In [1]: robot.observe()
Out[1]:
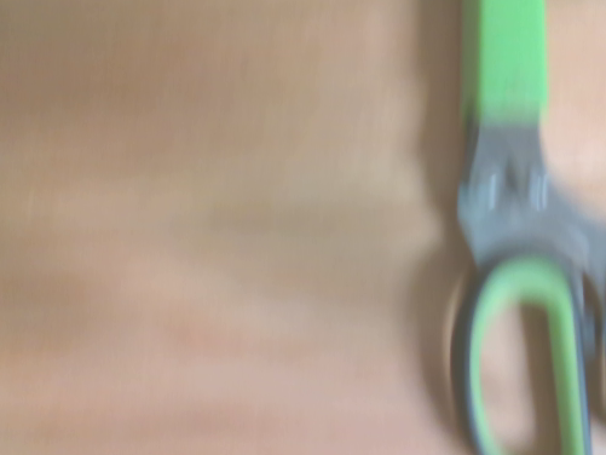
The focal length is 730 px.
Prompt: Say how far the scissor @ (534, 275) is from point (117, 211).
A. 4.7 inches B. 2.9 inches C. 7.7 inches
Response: A. 4.7 inches

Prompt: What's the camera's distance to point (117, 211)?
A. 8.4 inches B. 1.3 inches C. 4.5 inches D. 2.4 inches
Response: A. 8.4 inches

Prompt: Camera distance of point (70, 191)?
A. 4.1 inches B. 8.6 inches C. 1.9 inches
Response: B. 8.6 inches

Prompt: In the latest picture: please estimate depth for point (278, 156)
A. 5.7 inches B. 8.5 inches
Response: B. 8.5 inches

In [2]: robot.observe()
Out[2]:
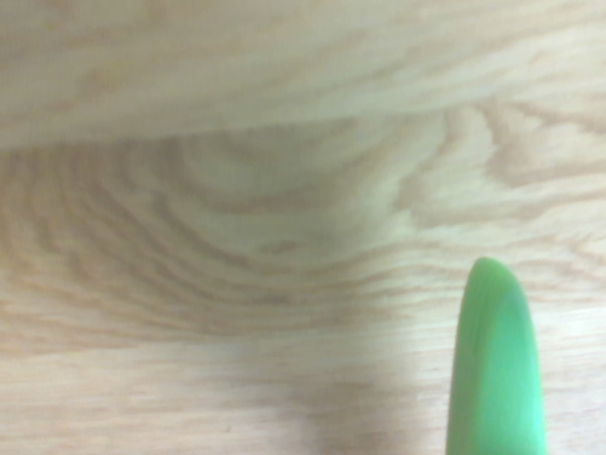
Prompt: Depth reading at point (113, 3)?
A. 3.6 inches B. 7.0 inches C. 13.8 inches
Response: B. 7.0 inches

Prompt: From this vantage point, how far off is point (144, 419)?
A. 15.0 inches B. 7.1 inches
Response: B. 7.1 inches

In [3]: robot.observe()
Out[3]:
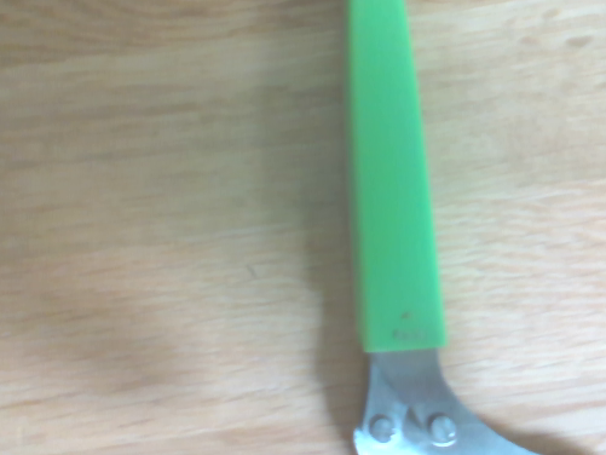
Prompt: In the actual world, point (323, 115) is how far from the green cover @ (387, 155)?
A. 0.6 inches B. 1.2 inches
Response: B. 1.2 inches

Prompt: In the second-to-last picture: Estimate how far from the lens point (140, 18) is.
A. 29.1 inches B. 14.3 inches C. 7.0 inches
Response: C. 7.0 inches

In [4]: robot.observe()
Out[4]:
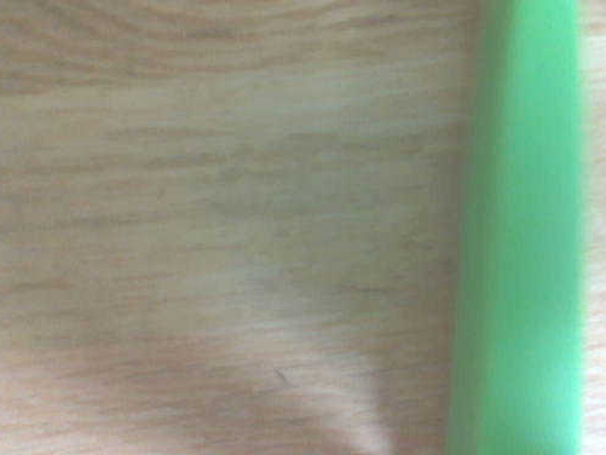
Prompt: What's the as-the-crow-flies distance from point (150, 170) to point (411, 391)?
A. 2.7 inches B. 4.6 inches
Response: A. 2.7 inches

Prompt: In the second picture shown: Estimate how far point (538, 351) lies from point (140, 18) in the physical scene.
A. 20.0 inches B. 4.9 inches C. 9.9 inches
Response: B. 4.9 inches

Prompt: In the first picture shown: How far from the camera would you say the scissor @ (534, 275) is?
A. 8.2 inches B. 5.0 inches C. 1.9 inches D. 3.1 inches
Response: A. 8.2 inches

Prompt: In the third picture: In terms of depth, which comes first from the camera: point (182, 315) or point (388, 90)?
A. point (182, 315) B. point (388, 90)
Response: B. point (388, 90)

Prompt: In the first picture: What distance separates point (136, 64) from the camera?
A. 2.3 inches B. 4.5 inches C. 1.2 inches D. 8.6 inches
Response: D. 8.6 inches

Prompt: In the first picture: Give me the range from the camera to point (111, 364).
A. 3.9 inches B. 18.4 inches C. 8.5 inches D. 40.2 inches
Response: C. 8.5 inches

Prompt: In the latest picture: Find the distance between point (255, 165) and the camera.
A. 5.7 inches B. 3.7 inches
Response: A. 5.7 inches

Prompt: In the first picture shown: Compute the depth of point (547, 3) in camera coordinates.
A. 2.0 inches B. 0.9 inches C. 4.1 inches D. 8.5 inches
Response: D. 8.5 inches

